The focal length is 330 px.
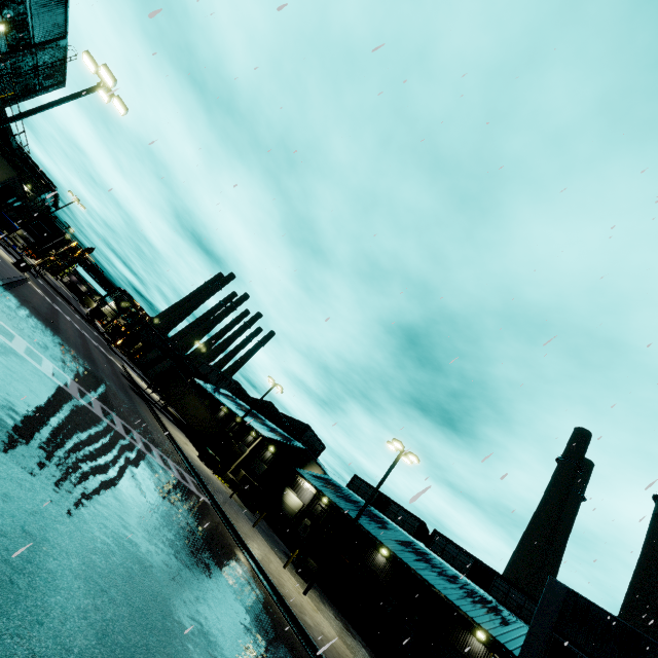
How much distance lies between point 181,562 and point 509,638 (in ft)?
76.0

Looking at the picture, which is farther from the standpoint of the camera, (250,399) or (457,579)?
(250,399)

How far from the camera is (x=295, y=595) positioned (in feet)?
53.1

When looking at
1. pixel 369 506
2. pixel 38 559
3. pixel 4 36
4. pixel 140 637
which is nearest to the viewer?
pixel 38 559

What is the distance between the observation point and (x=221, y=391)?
174ft

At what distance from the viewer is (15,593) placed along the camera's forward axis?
4.34 meters

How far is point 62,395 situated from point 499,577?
35828 mm

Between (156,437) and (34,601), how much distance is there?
20.3 meters

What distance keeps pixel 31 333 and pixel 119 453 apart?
9991mm

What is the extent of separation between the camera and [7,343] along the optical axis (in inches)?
501

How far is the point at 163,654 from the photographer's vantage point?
5.69 m

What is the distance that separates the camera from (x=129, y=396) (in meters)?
28.2

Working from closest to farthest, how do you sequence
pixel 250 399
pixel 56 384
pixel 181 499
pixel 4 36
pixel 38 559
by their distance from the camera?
pixel 38 559
pixel 56 384
pixel 181 499
pixel 4 36
pixel 250 399

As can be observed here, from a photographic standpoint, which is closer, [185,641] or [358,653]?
[185,641]

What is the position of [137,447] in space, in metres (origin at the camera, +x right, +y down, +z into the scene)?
(-9.30, 5.76, 15.95)

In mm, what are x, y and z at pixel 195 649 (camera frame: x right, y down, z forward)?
(-2653, 6381, 6555)

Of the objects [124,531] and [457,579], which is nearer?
[124,531]

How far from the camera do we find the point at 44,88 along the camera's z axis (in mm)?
30922

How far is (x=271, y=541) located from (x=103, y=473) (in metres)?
20.2

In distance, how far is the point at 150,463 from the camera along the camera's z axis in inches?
615

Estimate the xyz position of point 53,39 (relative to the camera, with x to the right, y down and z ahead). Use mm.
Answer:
(-21042, -22143, 25172)

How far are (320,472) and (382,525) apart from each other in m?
10.8

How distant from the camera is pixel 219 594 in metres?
9.66
